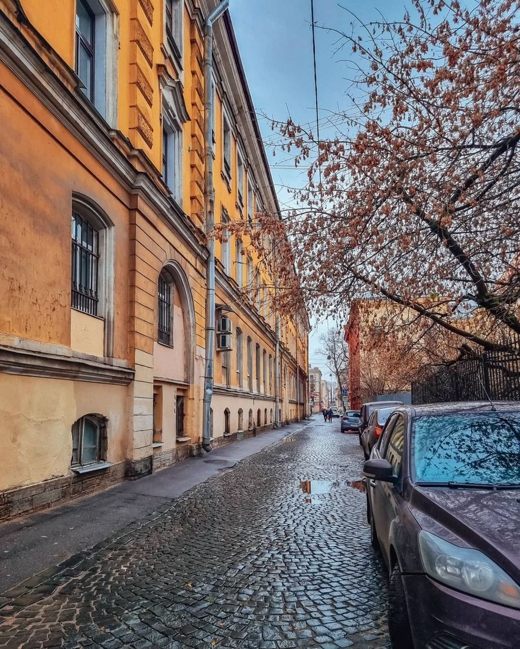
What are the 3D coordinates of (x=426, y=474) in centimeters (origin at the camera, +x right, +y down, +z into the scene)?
(111, 100, 329)

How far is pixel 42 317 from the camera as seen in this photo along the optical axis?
272 inches

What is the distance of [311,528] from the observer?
621cm

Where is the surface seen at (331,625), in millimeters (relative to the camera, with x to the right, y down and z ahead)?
(502, 2120, 3477)

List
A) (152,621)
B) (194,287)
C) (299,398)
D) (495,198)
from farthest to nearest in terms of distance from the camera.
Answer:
(299,398), (194,287), (495,198), (152,621)

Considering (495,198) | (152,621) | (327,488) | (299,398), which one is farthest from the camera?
(299,398)

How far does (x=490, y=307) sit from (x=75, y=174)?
7.21 m

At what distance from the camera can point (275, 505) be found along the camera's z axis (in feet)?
25.1

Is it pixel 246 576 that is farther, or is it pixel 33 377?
pixel 33 377

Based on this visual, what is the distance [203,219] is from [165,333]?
4437 millimetres

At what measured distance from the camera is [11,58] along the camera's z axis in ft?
21.0

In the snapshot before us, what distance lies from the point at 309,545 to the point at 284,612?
182cm

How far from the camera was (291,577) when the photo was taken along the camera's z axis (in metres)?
4.43

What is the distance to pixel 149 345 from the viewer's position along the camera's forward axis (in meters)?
10.6

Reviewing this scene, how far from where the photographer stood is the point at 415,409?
414 centimetres

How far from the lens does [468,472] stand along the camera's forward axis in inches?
128

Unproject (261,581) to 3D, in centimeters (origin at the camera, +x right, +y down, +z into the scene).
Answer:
(1, 226, 434)

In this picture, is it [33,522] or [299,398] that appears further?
[299,398]

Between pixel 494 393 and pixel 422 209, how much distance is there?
5.49m

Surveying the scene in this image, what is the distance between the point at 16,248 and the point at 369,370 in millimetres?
37334

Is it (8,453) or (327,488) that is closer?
(8,453)

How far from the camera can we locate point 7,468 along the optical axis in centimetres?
598

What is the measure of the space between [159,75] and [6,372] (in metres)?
8.85
